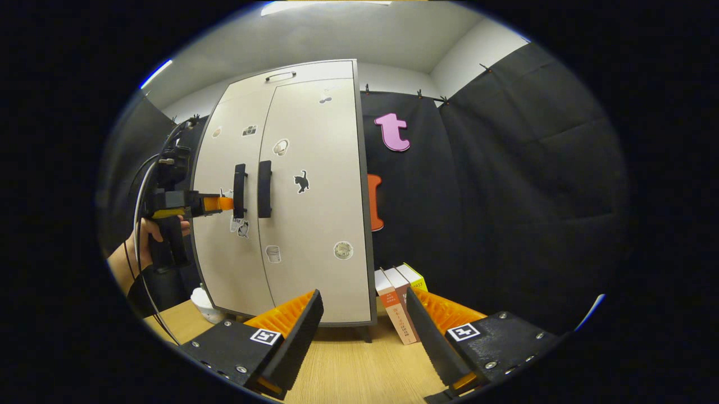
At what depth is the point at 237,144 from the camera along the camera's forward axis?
39.8cm

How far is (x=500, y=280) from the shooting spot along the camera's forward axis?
55.1 centimetres

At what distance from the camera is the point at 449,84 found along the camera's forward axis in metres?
1.305

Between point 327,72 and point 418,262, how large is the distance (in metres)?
1.017

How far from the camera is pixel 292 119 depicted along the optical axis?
1.356 ft

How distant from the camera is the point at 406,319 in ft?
1.258

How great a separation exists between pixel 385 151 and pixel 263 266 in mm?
816

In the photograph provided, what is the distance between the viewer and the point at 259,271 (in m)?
0.382

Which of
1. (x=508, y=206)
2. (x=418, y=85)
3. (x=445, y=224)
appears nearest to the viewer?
(x=508, y=206)

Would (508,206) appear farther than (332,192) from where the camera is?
Yes

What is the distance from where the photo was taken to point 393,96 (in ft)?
3.167

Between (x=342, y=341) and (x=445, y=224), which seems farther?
(x=445, y=224)

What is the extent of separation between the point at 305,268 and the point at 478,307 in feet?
2.832

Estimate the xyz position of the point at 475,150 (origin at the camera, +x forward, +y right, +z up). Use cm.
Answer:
(74.8, 59.1, 33.0)

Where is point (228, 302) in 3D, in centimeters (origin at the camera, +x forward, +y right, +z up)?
(36.4, -41.4, -34.1)

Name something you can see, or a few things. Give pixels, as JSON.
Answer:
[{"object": "light wooden floor", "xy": [349, 370]}]

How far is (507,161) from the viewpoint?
1.826ft

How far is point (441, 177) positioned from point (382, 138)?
0.403 m
